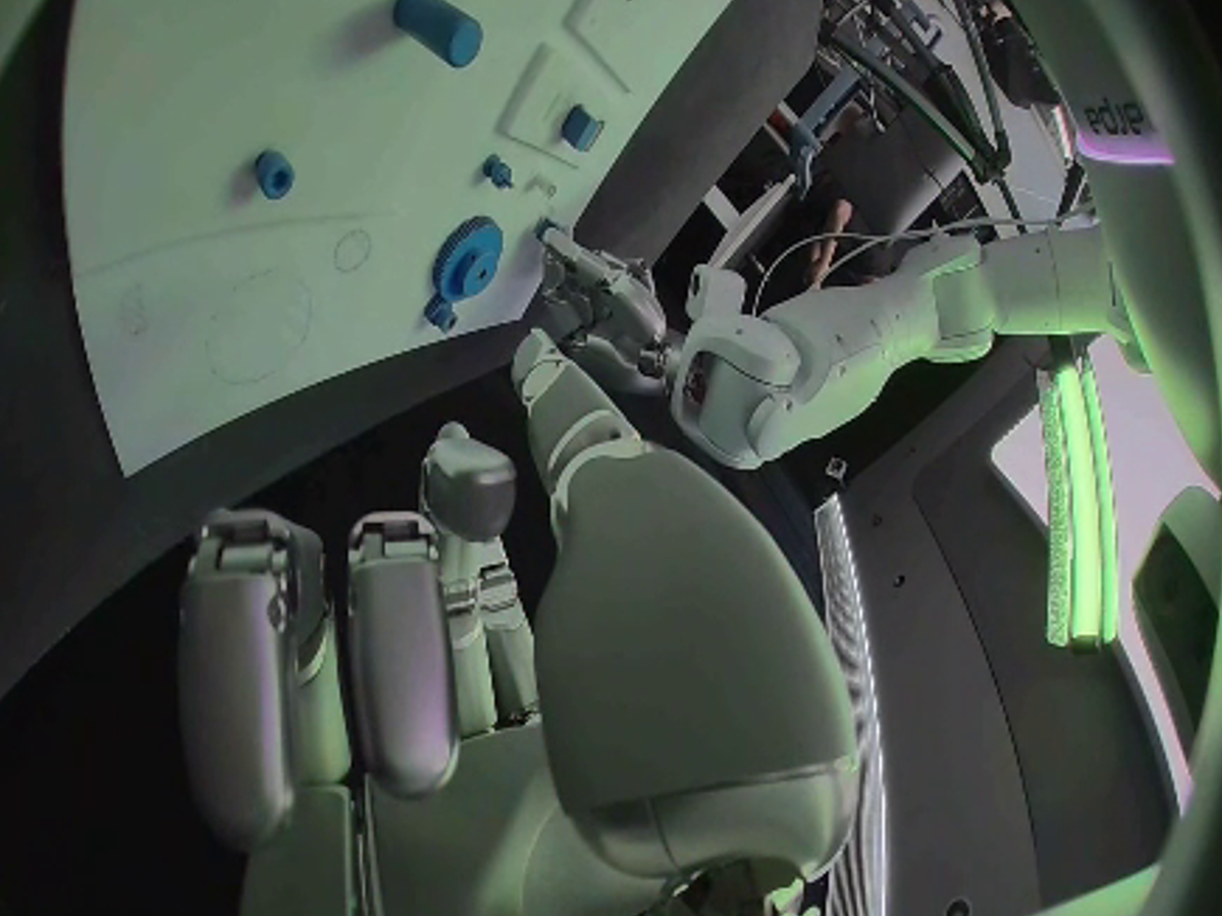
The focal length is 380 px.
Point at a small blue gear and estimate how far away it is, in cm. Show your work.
Position in the image: (467, 262)
Edges: (437, 294), (498, 228)
Size in pixels = √((498 - 437)² + (294 - 228)²) = 90 px
Actual size ≈ 6.0 cm
Distance = focal length × actual size / size in pixels = 380 × 6.0 / 90 = 25.3 cm
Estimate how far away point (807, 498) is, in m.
2.118
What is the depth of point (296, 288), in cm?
15.8
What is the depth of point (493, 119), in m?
0.176
